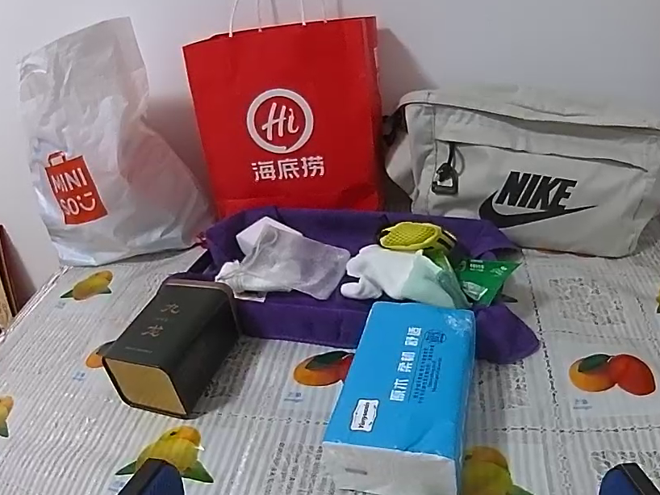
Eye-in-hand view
Question: Estimate the blue tissue pack's real width, not how big it looks in the image.
Answer: 0.087 m.

Question: Give me the range from the camera to the purple cloth at (298, 317).
Answer: 0.464 m.

